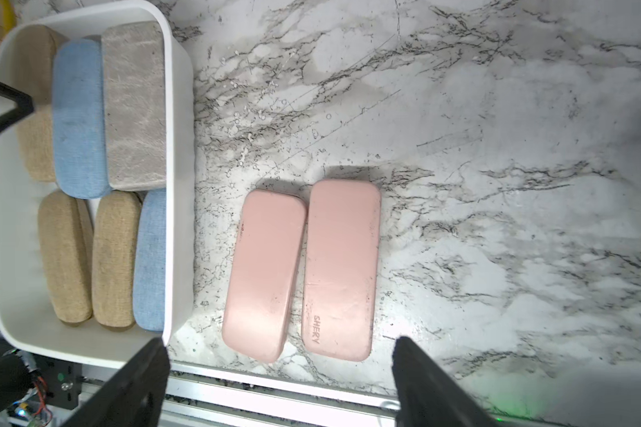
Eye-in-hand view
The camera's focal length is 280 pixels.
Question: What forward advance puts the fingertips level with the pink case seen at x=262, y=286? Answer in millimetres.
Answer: 158 mm.

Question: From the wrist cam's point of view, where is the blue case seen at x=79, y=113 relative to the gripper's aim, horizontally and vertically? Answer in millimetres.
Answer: 218 mm to the left, 36 mm up.

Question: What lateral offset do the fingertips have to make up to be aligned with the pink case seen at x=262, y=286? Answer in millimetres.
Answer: 22 mm to the left.

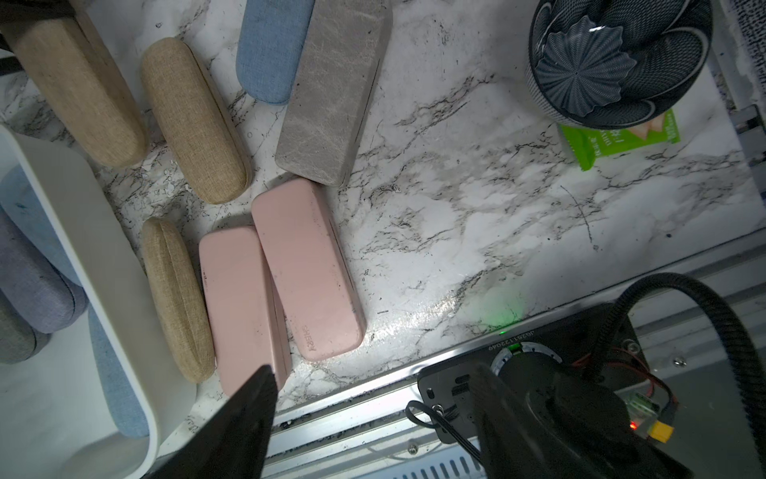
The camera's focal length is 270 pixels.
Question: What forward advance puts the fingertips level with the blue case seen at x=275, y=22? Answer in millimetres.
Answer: 236 mm.

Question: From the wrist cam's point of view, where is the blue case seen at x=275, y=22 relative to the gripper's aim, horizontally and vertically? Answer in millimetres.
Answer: 93 mm to the left, 140 mm up.

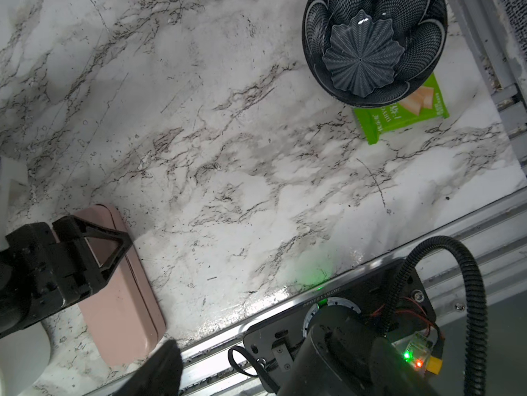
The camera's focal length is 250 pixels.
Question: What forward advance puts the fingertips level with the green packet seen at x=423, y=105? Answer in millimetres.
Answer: 204 mm.

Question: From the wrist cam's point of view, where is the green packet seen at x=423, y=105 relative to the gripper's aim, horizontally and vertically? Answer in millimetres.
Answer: 140 mm to the right, 66 mm up.

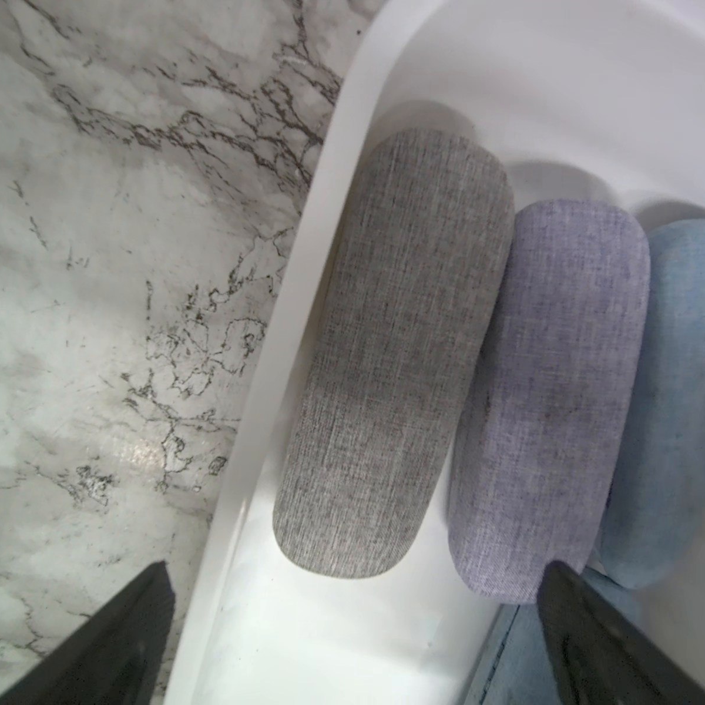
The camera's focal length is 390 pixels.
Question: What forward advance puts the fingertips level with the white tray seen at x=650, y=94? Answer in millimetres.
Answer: 71 mm.

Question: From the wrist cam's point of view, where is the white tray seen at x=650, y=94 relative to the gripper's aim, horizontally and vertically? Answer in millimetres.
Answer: 88 mm to the right, 100 mm up.

